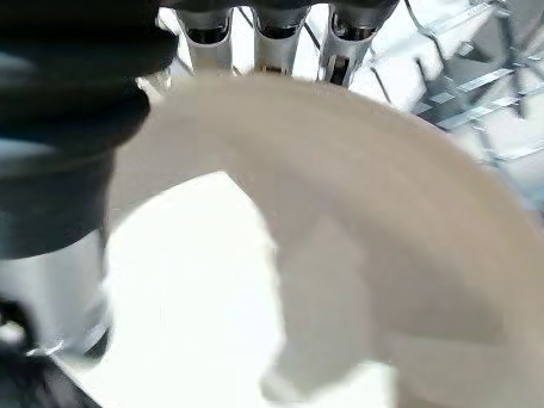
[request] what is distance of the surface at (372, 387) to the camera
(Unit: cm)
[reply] I'd estimate 15.4 cm.
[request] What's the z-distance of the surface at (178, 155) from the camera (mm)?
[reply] The depth is 146 mm.
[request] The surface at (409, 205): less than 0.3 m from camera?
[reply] Yes.
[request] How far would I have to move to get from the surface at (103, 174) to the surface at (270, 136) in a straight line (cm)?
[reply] The distance is about 7.2 cm.
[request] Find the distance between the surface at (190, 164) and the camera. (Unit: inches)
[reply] Its depth is about 6.0 in.
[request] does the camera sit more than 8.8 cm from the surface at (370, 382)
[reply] Yes.
